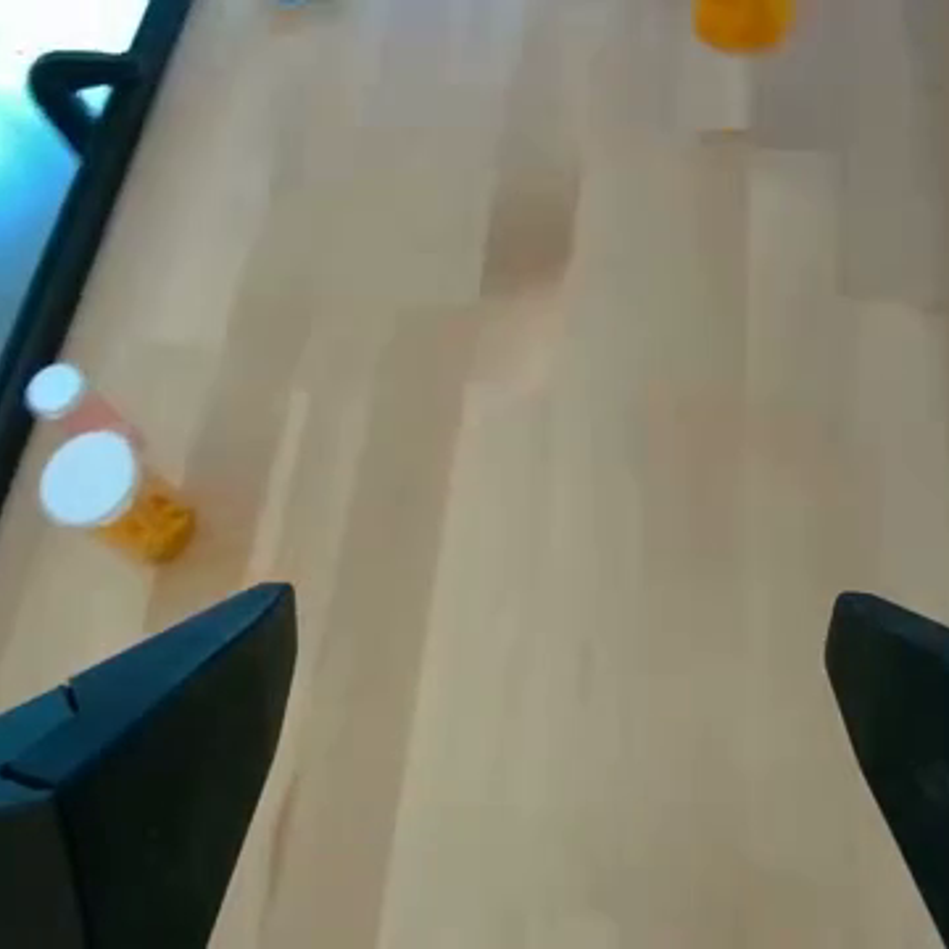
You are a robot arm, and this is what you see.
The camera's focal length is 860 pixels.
> In the frame, is the small pink bottle at pixel <61, 396> left or right of the gripper jaws?
left
> Give the horizontal direction the white cap at pixel <90, 475> has to move in to be centred in the image.
right
